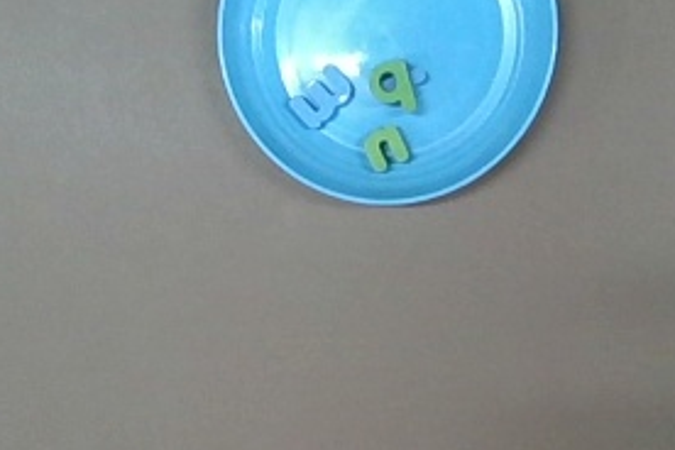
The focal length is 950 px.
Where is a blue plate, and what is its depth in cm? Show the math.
Position in the image: (387, 23)
Edge pixels: (218, 30), (556, 30)
Span in pixels = 556 - 218 = 338 px
Real span ≈ 19.8 cm
Distance = focal length × real span / span in pixels = 950 × 19.8 / 338 = 55.7 cm
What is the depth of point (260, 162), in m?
0.593
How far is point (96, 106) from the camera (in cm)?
59.3
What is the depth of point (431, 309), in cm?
60.2
